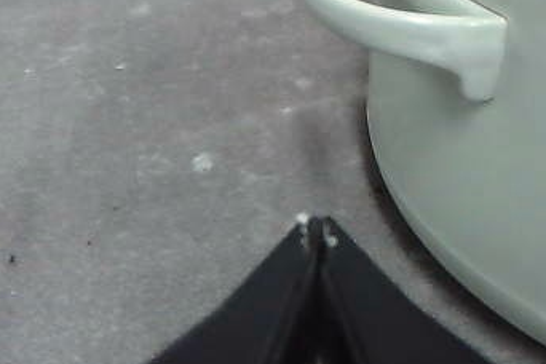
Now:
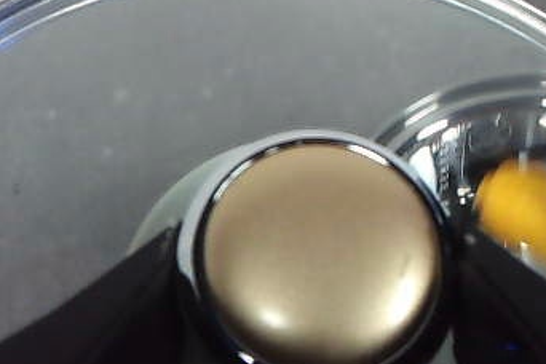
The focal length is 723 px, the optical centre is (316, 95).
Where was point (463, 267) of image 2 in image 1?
on the gripper
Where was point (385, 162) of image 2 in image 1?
moved
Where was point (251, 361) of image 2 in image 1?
moved
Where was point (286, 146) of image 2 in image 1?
moved
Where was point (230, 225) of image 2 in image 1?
moved
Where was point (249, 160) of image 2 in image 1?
moved
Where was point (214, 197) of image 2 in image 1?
moved
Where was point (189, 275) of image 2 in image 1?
on the gripper
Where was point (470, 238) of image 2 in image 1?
on the gripper
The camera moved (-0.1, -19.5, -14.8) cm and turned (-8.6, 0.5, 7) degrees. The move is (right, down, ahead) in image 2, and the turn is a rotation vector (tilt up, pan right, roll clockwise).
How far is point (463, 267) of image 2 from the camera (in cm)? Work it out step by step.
Same point in image 1: it moves with the camera, so can't triangulate
Estimated depth ~ 11.1 cm
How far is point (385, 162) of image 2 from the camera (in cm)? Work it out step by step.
Same point in image 1: it moved, so can't triangulate
Estimated depth ~ 10.9 cm
